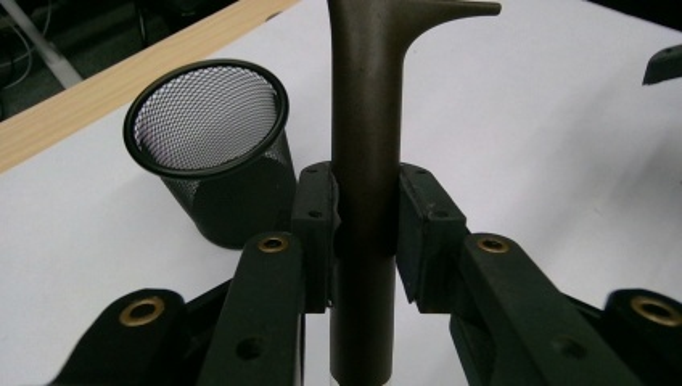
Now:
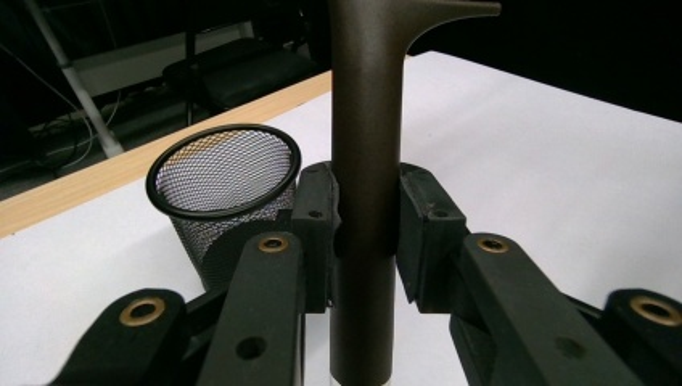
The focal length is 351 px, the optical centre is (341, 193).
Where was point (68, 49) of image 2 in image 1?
out of view
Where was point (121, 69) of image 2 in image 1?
out of view
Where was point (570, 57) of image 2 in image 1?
out of view
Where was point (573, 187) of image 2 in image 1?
[558, 107]
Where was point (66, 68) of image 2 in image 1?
out of view
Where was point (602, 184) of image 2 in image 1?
[586, 103]
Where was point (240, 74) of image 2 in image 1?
out of view
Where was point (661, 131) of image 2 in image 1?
[651, 40]
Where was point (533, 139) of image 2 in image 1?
[522, 53]
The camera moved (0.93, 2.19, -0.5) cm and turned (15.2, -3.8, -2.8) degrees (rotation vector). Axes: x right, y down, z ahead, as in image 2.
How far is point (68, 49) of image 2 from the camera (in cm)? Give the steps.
Same point in image 1: out of view, so can't triangulate
Depth ~ 126.1 cm
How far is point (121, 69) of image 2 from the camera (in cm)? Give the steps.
Same point in image 1: out of view, so can't triangulate
Depth ~ 138.9 cm
